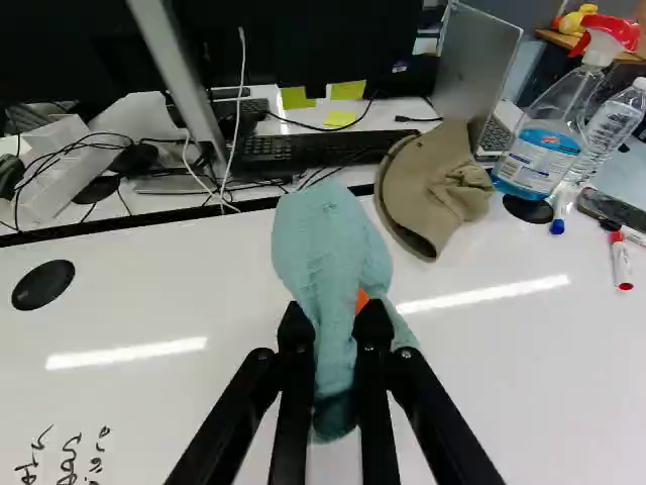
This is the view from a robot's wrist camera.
Looking at the tan cap, how wide is it (cm)? A rough figure will do.
about 22cm
How far is it from the keyboard over to the green towel (cm)? A rough figure will do.
about 45cm
Okay, the spray bottle versus the green towel: which one's closer to the camera?
the green towel
